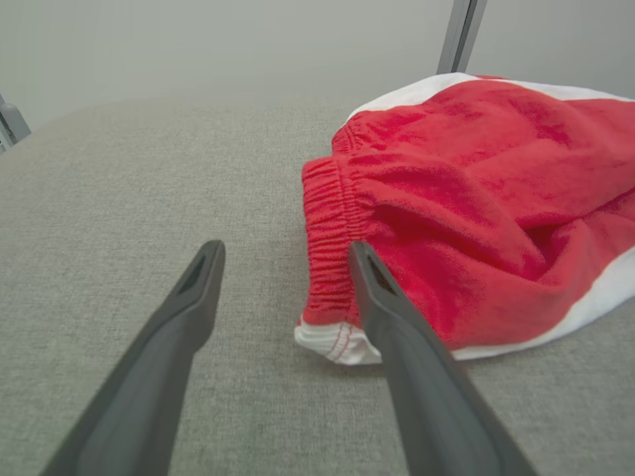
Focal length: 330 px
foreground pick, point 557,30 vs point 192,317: point 192,317
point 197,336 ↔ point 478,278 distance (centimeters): 10
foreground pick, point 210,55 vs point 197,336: point 197,336
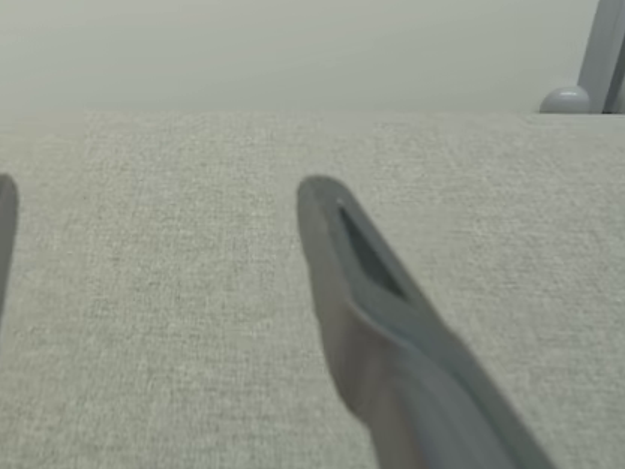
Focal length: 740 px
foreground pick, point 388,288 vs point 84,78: point 388,288
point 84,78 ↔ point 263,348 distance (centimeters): 50
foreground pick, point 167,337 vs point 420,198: point 167,337
